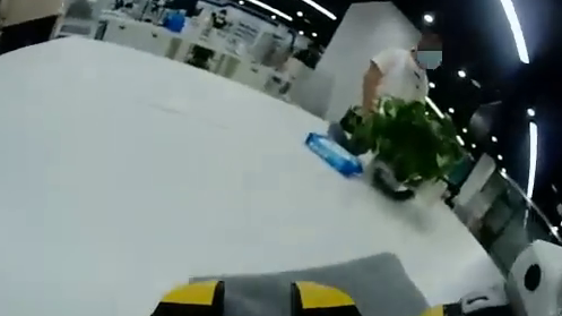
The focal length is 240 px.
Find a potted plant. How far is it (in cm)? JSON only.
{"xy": [415, 145], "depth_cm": 54.9}
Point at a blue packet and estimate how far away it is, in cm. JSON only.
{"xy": [335, 155], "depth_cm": 61.2}
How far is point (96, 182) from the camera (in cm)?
21.5
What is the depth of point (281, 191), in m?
0.376
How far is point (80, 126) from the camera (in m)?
0.274
